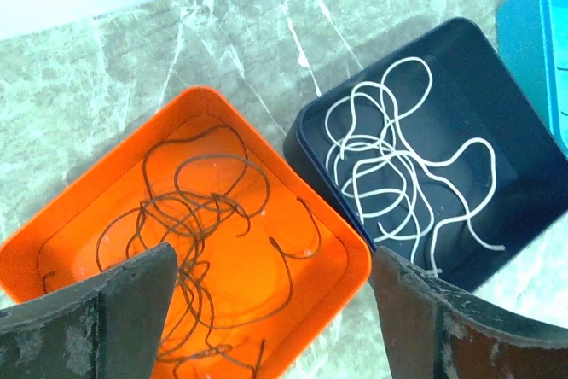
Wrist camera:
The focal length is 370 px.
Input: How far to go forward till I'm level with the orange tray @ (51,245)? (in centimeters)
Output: 6.9 centimeters.
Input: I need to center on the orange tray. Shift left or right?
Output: Left.
